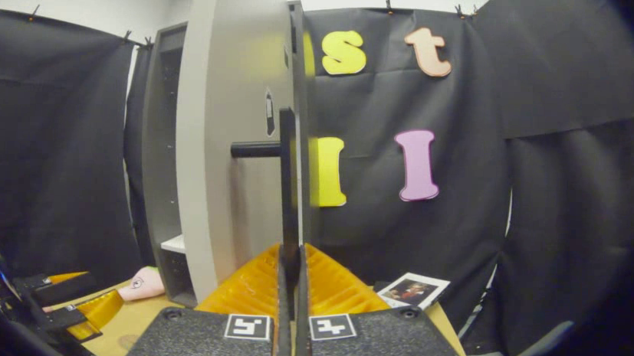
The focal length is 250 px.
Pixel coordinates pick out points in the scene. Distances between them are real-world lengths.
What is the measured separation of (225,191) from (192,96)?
2.02 inches

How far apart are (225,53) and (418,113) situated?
79.0 cm

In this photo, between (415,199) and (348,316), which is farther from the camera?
(415,199)

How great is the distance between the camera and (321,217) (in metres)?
0.833

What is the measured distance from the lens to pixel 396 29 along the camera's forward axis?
770mm

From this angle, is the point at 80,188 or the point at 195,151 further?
the point at 80,188

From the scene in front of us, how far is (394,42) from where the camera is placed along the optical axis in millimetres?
771

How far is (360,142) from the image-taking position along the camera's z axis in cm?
80.8

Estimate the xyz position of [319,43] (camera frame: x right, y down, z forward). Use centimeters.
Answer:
(2.3, -58.7, 81.6)

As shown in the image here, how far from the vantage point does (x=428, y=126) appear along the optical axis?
2.474 ft

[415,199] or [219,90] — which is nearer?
[219,90]

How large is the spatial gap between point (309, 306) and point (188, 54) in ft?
0.422

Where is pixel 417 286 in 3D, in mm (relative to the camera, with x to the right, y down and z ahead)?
(276, 337, 565)

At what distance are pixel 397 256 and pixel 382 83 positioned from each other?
68.8 cm

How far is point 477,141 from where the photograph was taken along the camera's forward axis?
71.2 centimetres

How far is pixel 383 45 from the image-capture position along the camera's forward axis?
0.782 m

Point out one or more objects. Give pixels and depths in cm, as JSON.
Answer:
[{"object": "door", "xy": [226, 125], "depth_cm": 10.9}, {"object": "booklet", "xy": [413, 289], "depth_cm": 55.1}]

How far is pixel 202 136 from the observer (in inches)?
3.45
